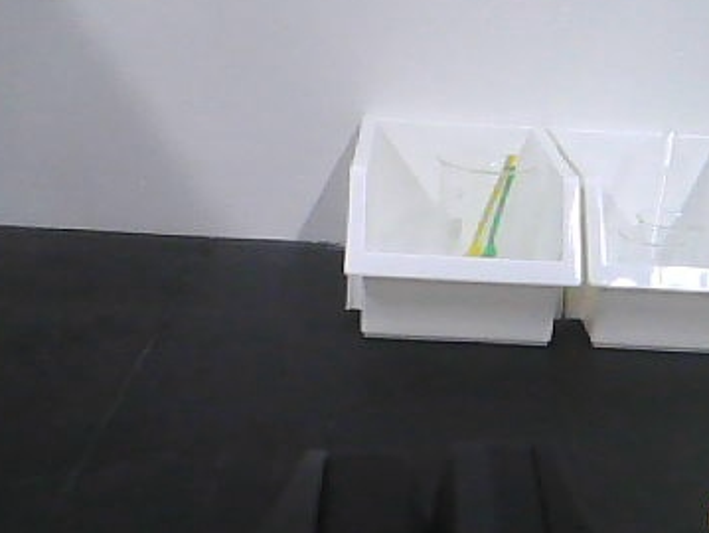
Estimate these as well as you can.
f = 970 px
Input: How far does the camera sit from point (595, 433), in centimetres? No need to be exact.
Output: Somewhere near 54 centimetres.
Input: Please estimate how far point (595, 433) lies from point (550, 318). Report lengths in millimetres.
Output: The distance is about 117 millimetres.
